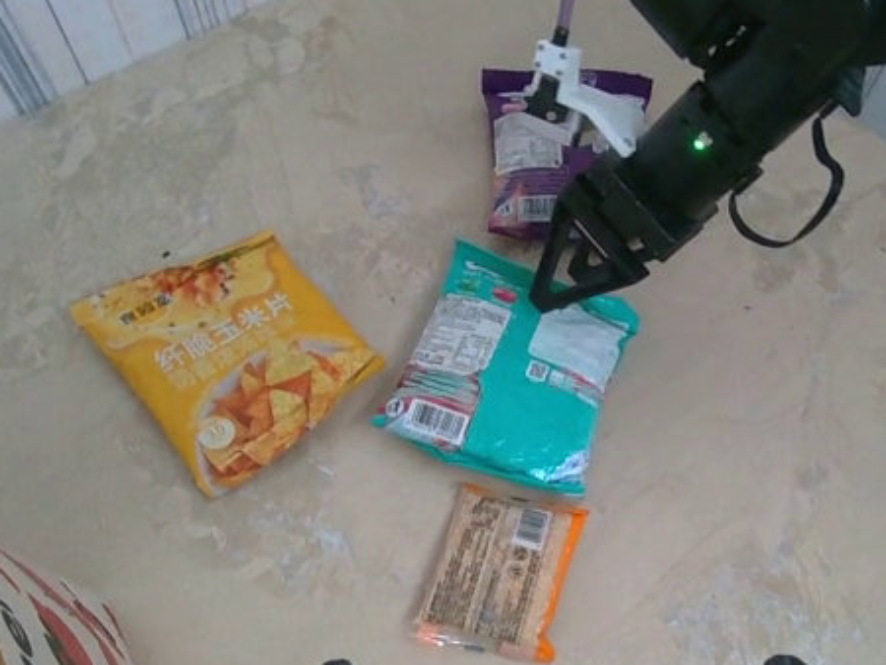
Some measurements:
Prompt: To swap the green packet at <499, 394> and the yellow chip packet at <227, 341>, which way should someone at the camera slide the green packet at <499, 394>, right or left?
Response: Left

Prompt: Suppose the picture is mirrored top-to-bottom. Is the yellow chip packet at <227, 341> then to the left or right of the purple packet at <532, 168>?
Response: Left

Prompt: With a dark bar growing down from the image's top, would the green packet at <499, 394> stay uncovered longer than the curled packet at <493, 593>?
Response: No

